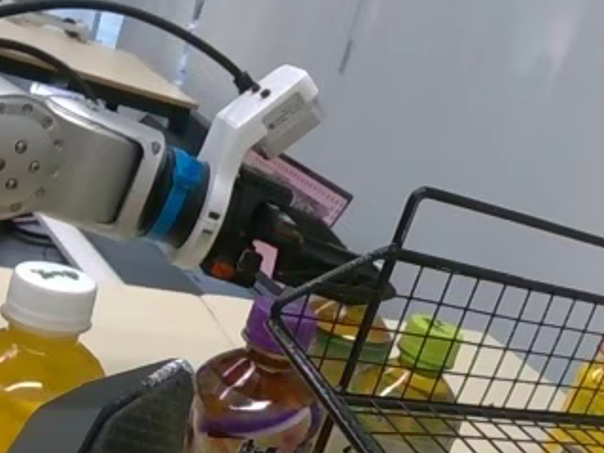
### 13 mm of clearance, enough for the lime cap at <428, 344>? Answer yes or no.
no

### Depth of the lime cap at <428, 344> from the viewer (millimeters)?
363 mm from the camera.

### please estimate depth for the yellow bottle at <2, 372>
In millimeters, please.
It's about 259 mm away.

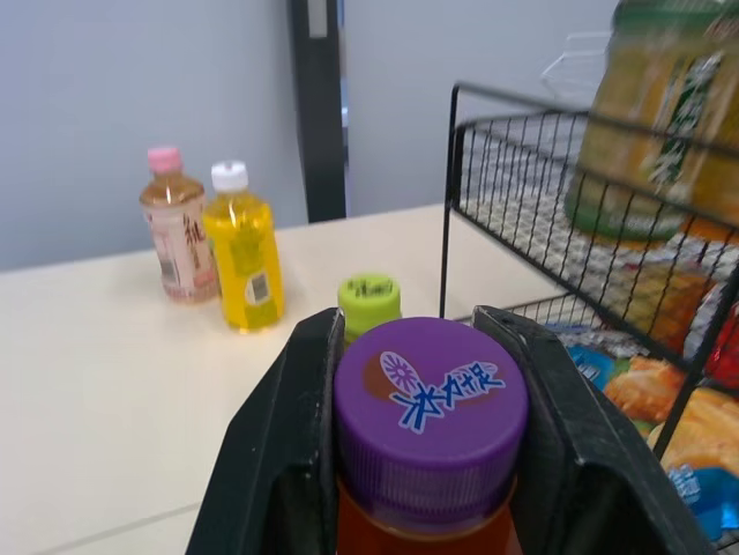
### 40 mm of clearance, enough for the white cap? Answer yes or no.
yes

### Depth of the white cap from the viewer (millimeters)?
369 mm from the camera.

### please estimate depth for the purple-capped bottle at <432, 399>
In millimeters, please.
It's about 67 mm away.

